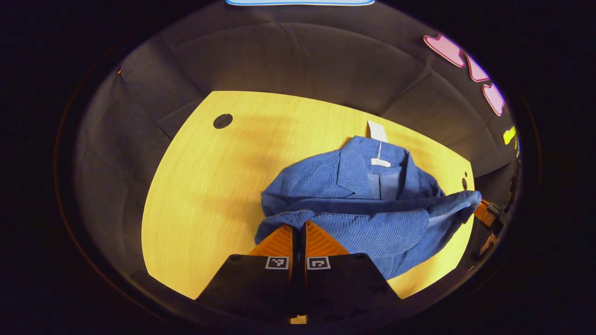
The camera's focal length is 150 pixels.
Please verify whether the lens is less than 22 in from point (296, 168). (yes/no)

yes

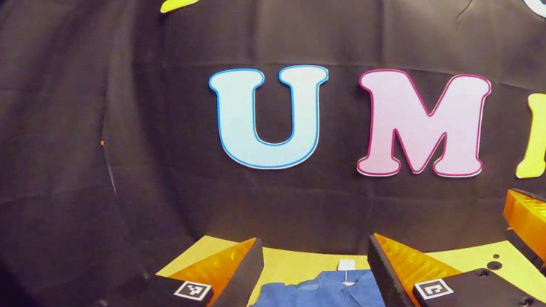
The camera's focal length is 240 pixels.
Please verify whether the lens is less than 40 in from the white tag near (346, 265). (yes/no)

yes

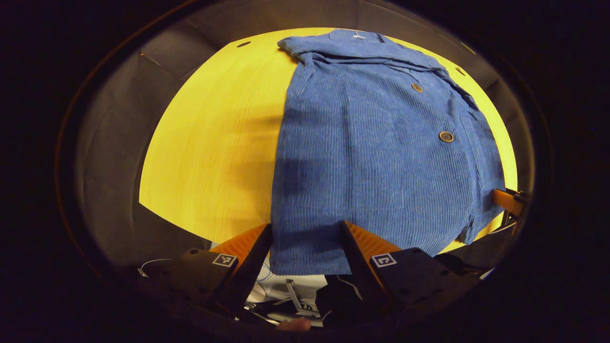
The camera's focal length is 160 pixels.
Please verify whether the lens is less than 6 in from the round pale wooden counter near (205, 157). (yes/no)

no

